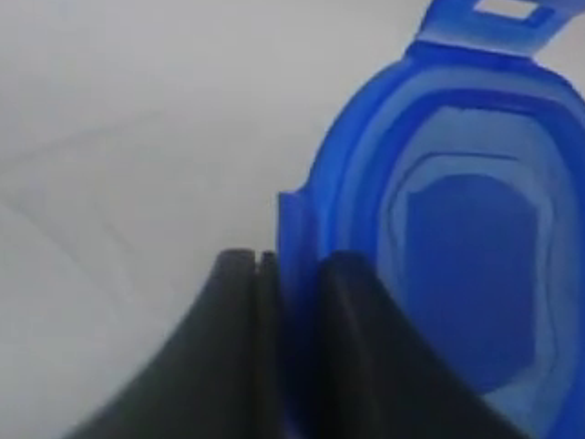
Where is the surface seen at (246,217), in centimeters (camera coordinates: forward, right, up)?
(38.1, -1.9, 0.1)

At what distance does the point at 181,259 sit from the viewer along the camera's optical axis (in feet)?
1.22

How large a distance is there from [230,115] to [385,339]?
280 millimetres

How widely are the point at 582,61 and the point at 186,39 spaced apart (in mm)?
204

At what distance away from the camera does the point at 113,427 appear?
0.08 m

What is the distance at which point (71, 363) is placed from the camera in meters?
0.36

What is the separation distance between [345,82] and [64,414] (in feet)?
0.58

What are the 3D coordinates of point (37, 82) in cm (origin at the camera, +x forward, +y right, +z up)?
(33.6, -9.6, 5.1)

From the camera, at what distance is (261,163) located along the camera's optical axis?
378mm

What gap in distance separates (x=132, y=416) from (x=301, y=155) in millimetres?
308

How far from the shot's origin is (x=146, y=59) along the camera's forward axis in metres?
0.35

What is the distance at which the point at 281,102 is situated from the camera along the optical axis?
1.236 ft

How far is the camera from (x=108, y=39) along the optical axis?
1.127ft

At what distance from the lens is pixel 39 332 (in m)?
0.35

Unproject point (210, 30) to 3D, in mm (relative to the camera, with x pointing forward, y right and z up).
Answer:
(358, -33, 77)

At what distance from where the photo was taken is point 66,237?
35.2cm

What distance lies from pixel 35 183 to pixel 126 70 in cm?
5.5
